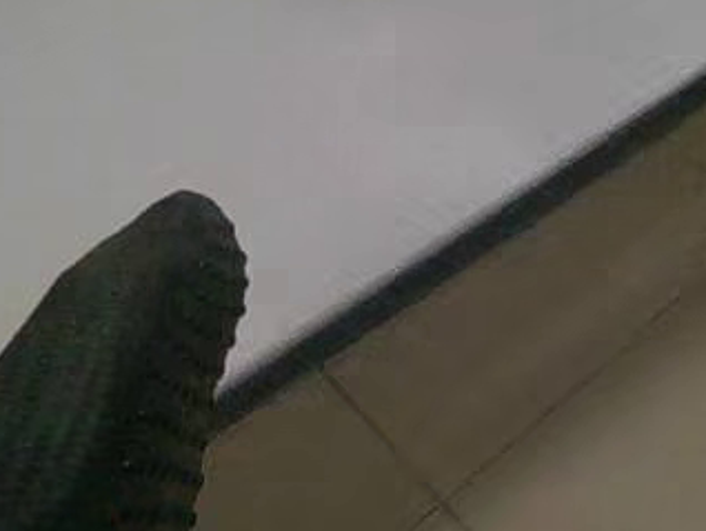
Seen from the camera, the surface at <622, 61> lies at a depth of 9.1 inches.
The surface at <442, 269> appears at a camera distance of 8.4 inches.
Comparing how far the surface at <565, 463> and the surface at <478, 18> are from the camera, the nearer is the surface at <478, 18>.
